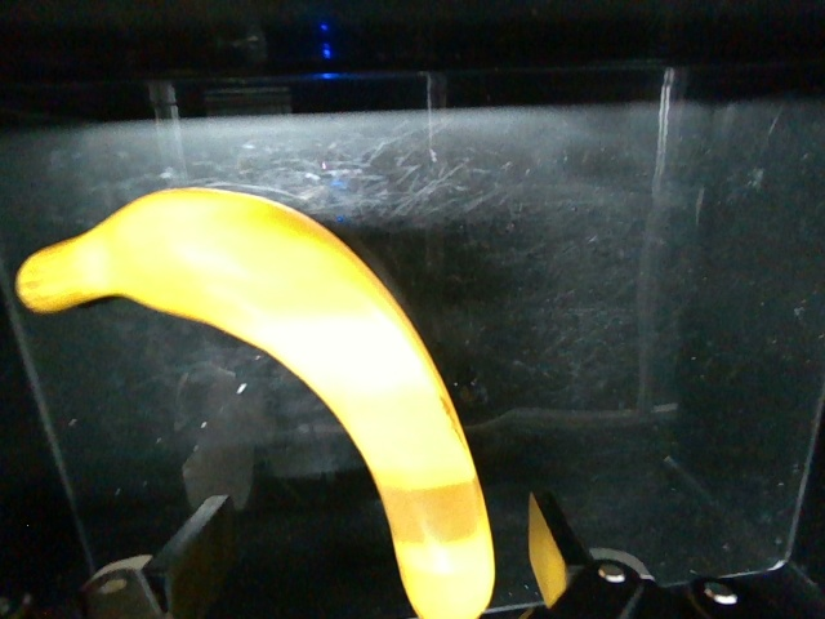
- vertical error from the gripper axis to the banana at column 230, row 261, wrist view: 7.9 cm up.
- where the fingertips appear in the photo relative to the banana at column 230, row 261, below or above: Below.
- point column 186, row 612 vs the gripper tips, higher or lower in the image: Lower.
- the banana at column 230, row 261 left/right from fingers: 3.8 cm to the left.
